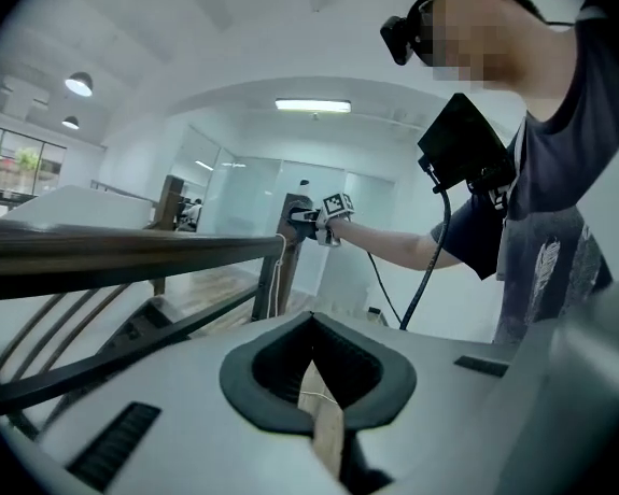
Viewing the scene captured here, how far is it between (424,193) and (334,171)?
1.50 m

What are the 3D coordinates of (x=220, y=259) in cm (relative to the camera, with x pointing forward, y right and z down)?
(39.5, -23.3, 3.5)

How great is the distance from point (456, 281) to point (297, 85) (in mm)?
3040

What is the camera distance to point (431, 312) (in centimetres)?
125.0

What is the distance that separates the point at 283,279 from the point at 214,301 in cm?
132.1

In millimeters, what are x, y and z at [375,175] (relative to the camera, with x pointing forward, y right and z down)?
(2472, 1112, -1202)

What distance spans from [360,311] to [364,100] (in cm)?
339.8

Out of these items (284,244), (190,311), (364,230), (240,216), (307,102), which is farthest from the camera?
(240,216)

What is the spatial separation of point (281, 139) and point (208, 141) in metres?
1.42

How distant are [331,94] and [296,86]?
0.54 m

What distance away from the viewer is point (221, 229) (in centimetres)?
323.7

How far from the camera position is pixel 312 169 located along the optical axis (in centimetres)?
270.3

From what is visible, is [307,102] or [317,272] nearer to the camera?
[307,102]

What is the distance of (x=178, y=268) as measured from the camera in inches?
11.02

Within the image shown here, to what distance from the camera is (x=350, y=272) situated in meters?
2.67

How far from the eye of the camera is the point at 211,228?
3.18 metres

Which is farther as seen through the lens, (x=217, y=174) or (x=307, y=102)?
(x=217, y=174)

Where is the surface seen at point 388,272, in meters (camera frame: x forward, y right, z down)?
(2.530, 1.296, 0.432)

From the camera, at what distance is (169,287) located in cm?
157.0

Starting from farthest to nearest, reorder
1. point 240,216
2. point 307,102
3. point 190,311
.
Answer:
1. point 240,216
2. point 307,102
3. point 190,311

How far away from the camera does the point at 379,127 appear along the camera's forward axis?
2.33 meters

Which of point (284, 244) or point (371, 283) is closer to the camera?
point (284, 244)

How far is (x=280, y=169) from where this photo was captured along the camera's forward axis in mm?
2834
